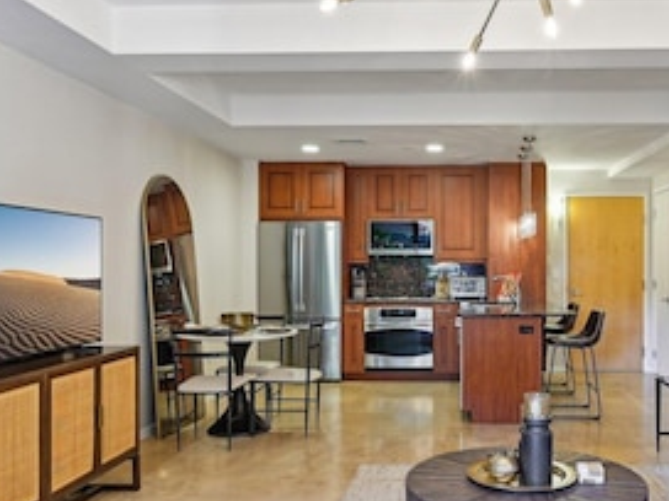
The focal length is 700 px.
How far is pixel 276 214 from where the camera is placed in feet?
26.4

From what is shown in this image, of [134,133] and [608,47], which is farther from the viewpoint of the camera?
[134,133]

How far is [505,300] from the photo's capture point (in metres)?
6.49

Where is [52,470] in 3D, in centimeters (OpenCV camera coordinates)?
(-127, 103, 346)

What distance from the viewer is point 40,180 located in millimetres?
4285

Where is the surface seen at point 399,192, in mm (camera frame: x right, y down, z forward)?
(791, -656, 8039)

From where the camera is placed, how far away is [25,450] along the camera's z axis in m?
3.27

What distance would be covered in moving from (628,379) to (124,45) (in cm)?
626

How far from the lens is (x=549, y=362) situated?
7.16 metres

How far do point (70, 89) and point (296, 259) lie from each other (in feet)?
12.1

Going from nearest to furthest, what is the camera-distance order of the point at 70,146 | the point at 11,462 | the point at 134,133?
the point at 11,462 < the point at 70,146 < the point at 134,133

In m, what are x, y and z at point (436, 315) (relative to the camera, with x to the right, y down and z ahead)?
(1.17, 0.73, 7.72)

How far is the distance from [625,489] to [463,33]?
2482mm

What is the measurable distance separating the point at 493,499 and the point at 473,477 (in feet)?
0.69

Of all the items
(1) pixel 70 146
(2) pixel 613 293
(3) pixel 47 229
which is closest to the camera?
(3) pixel 47 229

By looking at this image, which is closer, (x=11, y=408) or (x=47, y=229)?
(x=11, y=408)

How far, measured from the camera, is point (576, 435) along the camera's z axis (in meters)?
5.07

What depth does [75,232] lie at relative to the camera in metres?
4.06

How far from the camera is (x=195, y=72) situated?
14.6 feet

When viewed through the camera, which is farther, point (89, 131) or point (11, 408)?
point (89, 131)

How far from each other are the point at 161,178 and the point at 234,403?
6.11ft

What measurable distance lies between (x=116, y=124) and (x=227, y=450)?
241cm

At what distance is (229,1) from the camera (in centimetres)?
396
